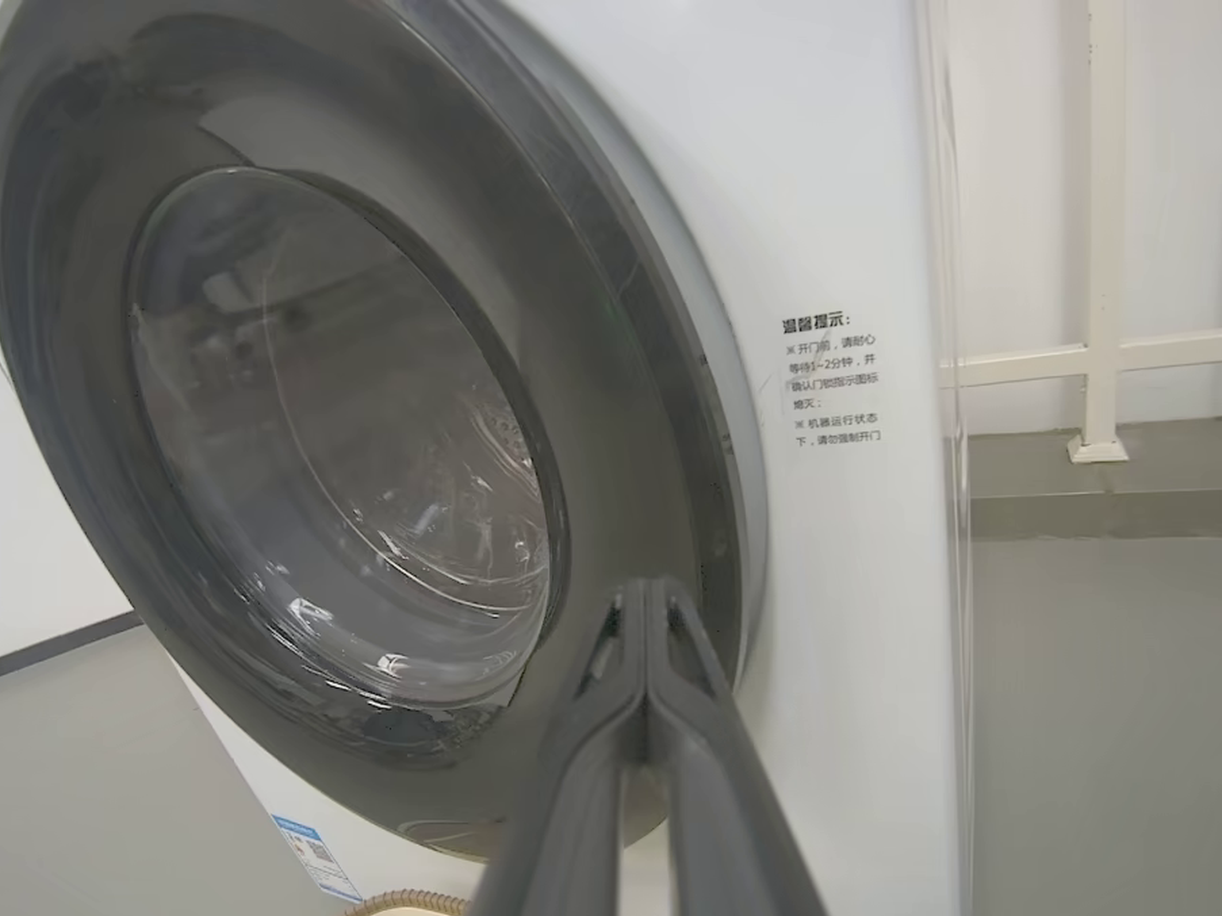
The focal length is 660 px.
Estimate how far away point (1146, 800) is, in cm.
52.9
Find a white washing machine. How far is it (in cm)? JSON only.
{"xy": [458, 275], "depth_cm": 21.2}
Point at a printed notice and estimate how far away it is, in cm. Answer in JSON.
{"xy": [831, 383], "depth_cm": 21.2}
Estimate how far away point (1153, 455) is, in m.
0.880
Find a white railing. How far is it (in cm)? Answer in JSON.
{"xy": [1095, 360], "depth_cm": 85.0}
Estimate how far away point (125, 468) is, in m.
0.402
